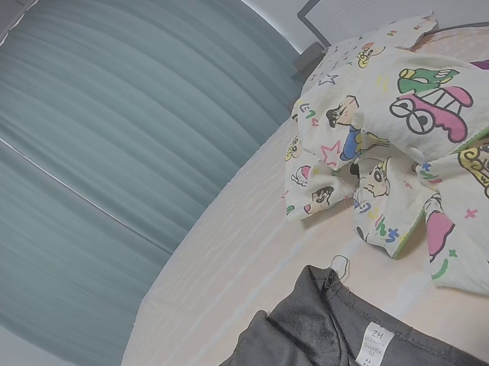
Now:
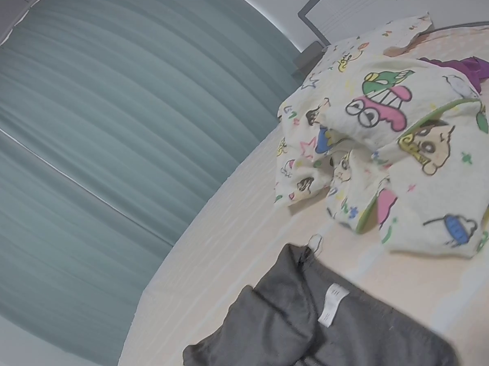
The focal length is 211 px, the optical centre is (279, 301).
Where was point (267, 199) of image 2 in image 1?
[274, 209]
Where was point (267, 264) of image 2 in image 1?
[281, 287]
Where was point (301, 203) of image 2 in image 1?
[316, 216]
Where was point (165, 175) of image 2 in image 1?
[164, 181]
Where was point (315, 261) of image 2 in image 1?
[342, 288]
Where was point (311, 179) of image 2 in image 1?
[330, 189]
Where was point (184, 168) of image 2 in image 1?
[183, 173]
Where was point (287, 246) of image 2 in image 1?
[308, 268]
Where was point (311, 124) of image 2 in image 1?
[333, 125]
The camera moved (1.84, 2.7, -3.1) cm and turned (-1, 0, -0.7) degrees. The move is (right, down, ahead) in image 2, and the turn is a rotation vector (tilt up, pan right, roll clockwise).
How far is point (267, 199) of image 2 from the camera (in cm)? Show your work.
In image 1: (274, 209)
Lens distortion: too large to triangulate
Depth by eye ≈ 40.0 cm
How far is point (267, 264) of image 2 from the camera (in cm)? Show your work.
In image 1: (281, 287)
Lens distortion: small
Corrected for the turn = (281, 287) rotated by (1, 0, 0.7) degrees = (281, 283)
Disparity in y = 283 − 264 = 19 px
Pixels from centre = 283 − 301 = -18 px
Depth = (focal length × move down − pixels from centre × move ahead) / disparity = (211 × 2.7 − (-18) × (-3.1)) / 19 = (569.7 − 55.8) / 19 = 513.9 / 19 = 27.0 cm
